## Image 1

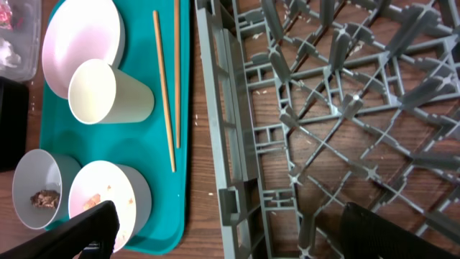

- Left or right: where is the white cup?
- Left.
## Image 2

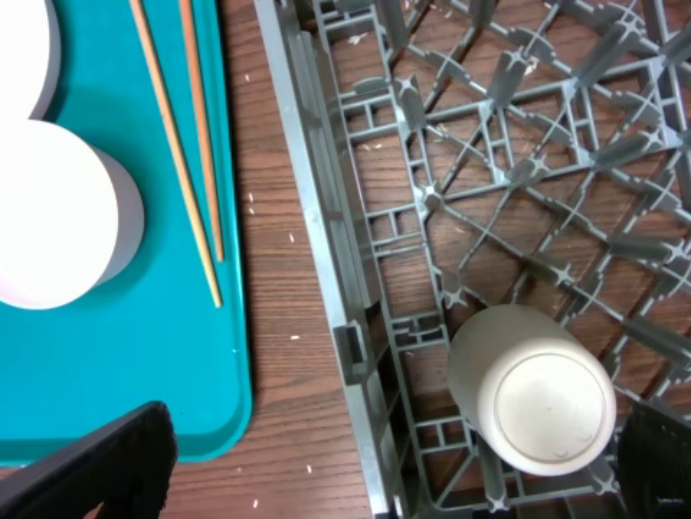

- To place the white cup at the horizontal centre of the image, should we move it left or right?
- Left.
